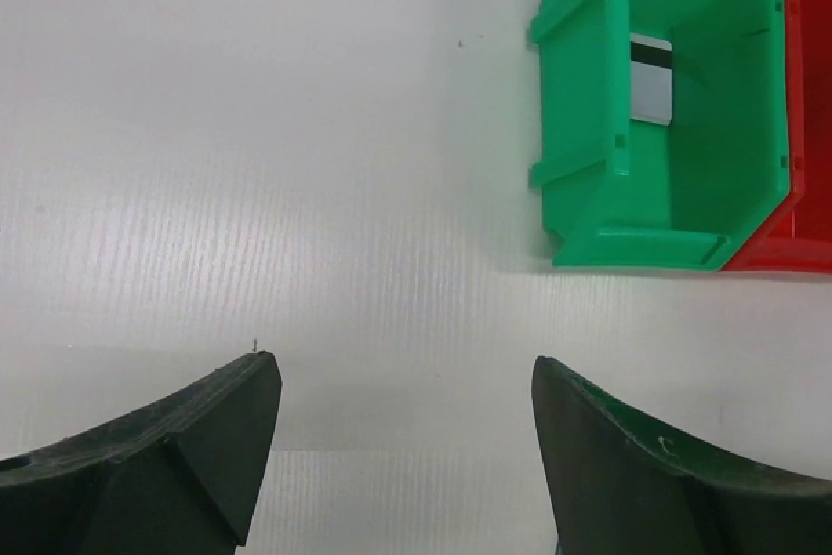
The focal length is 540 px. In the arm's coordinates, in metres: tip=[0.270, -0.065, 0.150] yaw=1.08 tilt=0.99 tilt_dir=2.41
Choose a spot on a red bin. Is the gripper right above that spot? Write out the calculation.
Red bin: at (813, 228)
Going straight down, the gripper lands at: (320, 348)
Offset right in the image ≈ 0.352 m
Offset up in the image ≈ 0.085 m
Image right, in the arm's axes = (cos(yaw), sin(yaw)) = (cos(1.08), sin(1.08)) = (0.471, 0.882)
Image up, in the arm's axes = (-sin(yaw), cos(yaw)) = (-0.882, 0.471)
Move = offset right × image right + offset up × image up = 0.352 × (0.471, 0.882) + 0.085 × (-0.882, 0.471) = (0.091, 0.350) m
New position = tip + move = (0.270, -0.065) + (0.091, 0.350) = (0.361, 0.285) m
Length of the move = √(0.091² + 0.350²) = 0.362 m
Lined up (within 0.02 m)? 0.362 ≥ 0.02, so no
